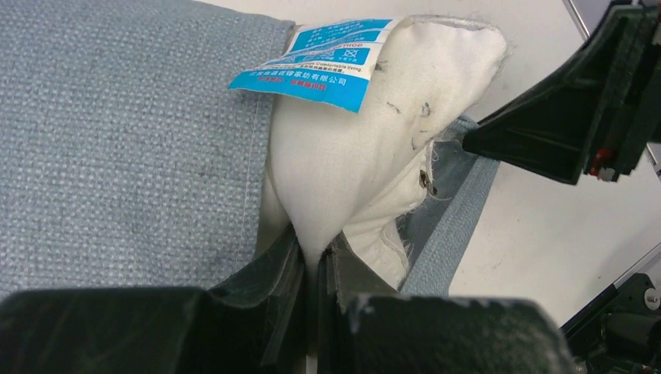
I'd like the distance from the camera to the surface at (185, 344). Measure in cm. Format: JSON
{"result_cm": 3.2}
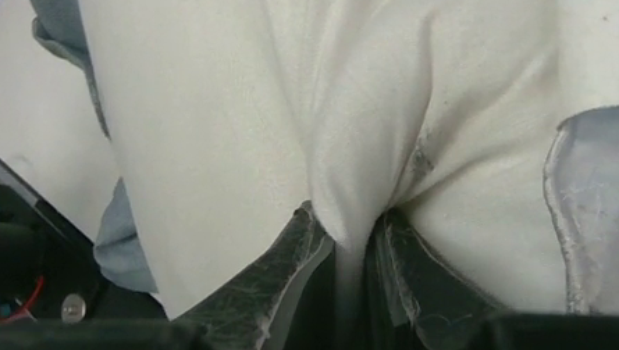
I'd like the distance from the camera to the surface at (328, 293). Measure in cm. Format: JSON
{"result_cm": 10.8}
